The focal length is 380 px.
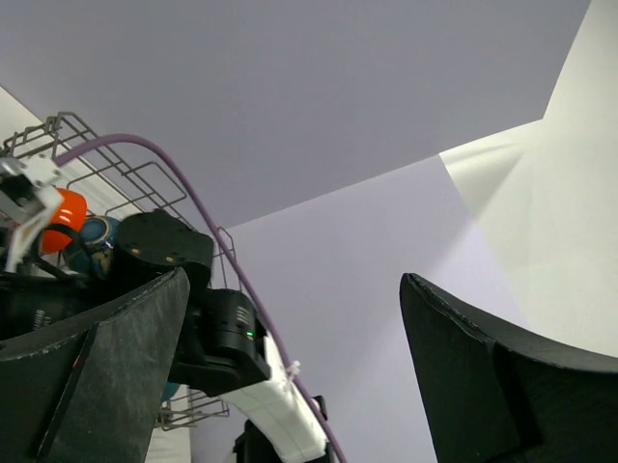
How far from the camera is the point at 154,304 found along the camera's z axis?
0.118 m

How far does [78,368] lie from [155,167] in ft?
3.124

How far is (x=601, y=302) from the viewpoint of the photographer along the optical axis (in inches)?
37.27

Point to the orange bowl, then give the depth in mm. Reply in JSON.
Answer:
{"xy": [67, 215], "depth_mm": 572}

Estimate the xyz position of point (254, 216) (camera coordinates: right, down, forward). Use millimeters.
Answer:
(-172, -55, 1221)

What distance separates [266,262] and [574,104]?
3.653ft

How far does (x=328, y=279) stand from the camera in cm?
107.8

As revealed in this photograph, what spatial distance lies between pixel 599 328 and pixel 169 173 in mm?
1151

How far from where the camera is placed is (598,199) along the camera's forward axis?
41.89 inches

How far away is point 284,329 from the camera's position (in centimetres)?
103.8

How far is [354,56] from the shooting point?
2.688 feet

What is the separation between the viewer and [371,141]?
105.7 cm

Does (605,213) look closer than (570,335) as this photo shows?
No

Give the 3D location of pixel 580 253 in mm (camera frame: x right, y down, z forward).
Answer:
(739, 53, 1010)

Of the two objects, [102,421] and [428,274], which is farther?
[428,274]

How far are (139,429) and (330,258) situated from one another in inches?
39.64

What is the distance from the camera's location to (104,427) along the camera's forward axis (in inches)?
3.53

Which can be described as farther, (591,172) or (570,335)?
(591,172)
